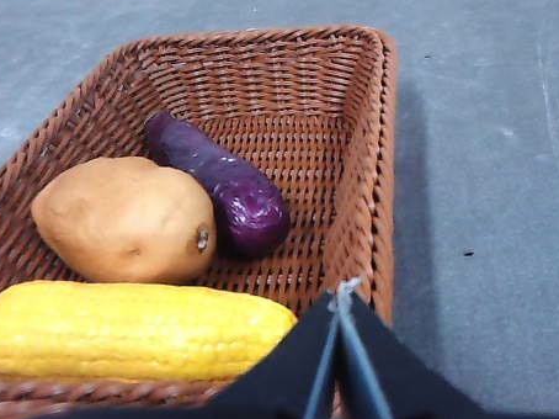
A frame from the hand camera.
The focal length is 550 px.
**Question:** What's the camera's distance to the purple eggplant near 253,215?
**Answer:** About 10.1 in from the camera.

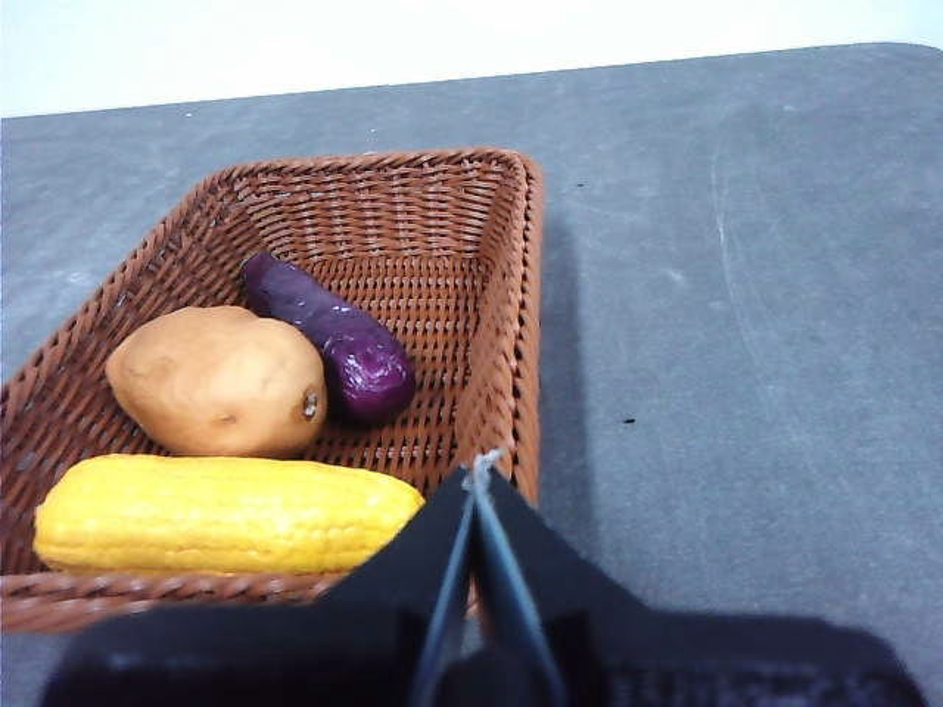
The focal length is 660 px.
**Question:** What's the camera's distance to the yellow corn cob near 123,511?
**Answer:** About 8.1 in from the camera.

